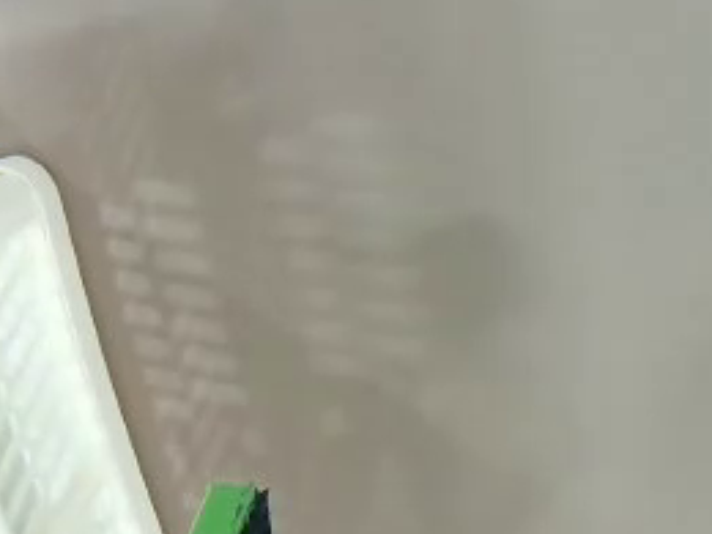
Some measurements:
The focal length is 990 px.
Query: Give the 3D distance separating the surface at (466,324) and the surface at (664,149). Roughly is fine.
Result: Approx. 80 millimeters
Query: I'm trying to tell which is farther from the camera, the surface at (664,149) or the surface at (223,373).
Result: The surface at (223,373)
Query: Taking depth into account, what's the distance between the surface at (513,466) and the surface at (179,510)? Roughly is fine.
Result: Approx. 122 millimeters
